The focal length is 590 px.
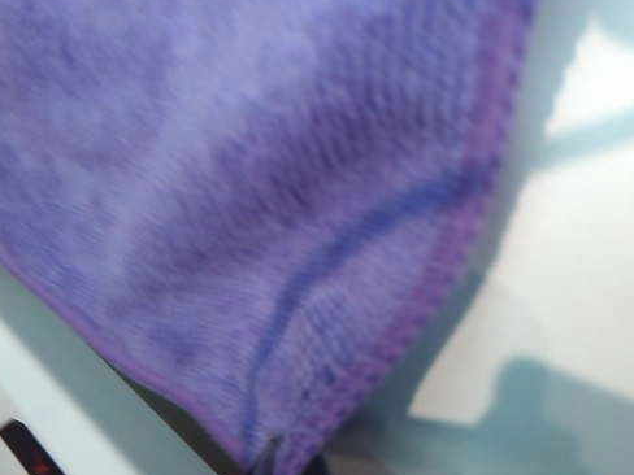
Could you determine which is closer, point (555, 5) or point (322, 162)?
point (555, 5)

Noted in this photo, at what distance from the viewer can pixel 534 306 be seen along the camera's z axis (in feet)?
0.271

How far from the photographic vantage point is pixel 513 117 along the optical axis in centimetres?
7.8

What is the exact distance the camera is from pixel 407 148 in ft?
0.283

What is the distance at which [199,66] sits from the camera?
0.109 meters

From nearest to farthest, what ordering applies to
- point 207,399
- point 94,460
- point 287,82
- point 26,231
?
point 287,82
point 207,399
point 26,231
point 94,460

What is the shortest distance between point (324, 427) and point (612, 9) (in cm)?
7.9

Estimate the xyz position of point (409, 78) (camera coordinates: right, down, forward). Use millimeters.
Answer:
(13, -22, 82)

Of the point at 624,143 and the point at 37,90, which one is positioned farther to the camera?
the point at 37,90

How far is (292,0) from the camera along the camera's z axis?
0.089 m

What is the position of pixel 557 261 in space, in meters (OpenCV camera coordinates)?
(0.032, 0.003, 0.078)

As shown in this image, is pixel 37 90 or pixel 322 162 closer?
pixel 322 162

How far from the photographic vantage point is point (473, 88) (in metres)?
0.079

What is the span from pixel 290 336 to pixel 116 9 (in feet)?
0.246

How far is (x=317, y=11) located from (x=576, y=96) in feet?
0.127

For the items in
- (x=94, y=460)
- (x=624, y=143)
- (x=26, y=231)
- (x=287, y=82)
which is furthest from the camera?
(x=94, y=460)

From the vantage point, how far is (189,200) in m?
0.120

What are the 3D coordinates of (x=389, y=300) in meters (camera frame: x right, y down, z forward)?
(0.012, 0.010, 0.096)

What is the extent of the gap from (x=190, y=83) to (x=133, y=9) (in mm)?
21

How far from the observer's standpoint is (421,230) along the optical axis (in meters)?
0.089

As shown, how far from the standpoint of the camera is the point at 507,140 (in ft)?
0.260

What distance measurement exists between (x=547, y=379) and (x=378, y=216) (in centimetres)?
3.5

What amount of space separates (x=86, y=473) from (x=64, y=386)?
0.033 metres
